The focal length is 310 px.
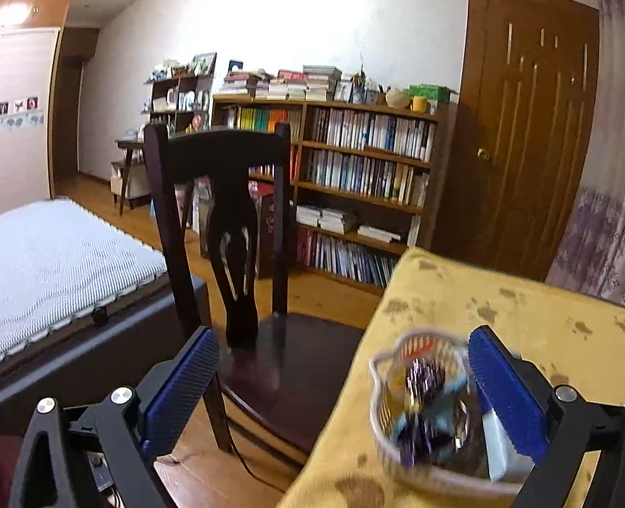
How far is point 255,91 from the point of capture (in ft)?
6.161

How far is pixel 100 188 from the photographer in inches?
136.67

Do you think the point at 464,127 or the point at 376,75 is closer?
the point at 464,127

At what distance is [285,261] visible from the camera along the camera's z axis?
88.6cm

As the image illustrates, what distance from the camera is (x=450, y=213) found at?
5.726 feet

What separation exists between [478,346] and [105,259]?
1.419 metres

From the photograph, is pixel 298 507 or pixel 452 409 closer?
pixel 298 507

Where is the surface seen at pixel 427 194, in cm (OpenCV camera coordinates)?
(62.6, -32.4, 160.8)

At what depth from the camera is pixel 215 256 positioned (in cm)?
66.5

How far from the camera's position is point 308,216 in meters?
1.969

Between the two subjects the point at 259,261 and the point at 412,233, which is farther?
the point at 259,261

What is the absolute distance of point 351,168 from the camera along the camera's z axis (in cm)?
179.7

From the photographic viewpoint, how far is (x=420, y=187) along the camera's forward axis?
160.5cm

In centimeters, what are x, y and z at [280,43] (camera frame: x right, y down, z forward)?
(-26.8, -153.1, 190.1)

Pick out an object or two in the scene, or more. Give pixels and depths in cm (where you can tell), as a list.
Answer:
- ceiling lamp (15,14)
- basket (385,442): 16.5 cm

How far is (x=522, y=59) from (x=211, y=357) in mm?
2004

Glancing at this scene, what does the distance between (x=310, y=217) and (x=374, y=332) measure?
5.311 feet

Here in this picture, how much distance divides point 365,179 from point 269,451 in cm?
149.3
